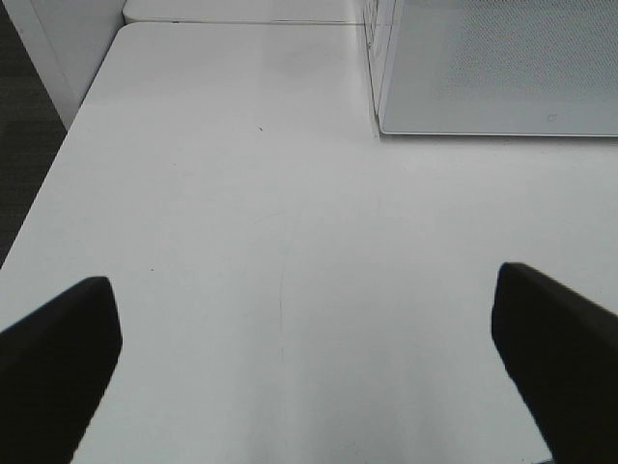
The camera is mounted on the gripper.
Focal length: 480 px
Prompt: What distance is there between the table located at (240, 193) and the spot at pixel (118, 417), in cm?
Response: 22.2 cm.

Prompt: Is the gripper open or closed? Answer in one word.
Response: Open

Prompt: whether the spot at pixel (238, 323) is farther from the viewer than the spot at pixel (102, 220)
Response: No.

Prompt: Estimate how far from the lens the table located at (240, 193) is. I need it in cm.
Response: 47.4 cm.

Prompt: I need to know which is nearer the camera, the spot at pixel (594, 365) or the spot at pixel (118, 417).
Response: The spot at pixel (594, 365).

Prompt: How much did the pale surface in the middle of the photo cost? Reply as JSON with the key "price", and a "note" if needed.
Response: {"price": null, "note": "The photo can't show what the surface cost."}

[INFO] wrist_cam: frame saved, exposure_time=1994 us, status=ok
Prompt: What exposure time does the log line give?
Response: 1994 us

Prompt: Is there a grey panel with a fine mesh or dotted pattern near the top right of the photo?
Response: Yes, there is a grey panel with a fine pattern near the top right.

